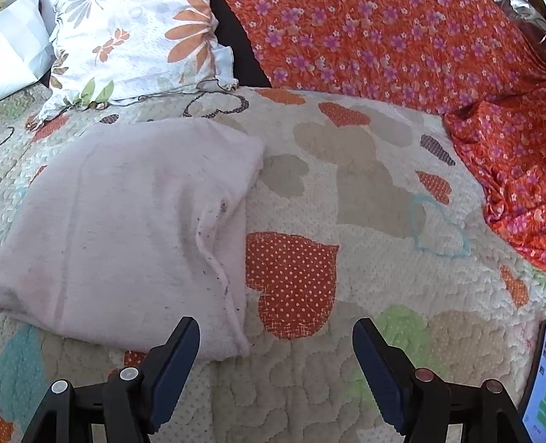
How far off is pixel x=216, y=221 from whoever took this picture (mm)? Approx. 169 millimeters
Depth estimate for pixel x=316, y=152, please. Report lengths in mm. Approx. 309 millimeters
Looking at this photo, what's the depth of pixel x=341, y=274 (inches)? Approx. 7.8 inches
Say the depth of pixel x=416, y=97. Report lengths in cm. Approx. 46.9 centimeters
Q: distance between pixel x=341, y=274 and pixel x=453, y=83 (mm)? Approx. 533 millimeters
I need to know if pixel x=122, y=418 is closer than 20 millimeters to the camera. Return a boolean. False
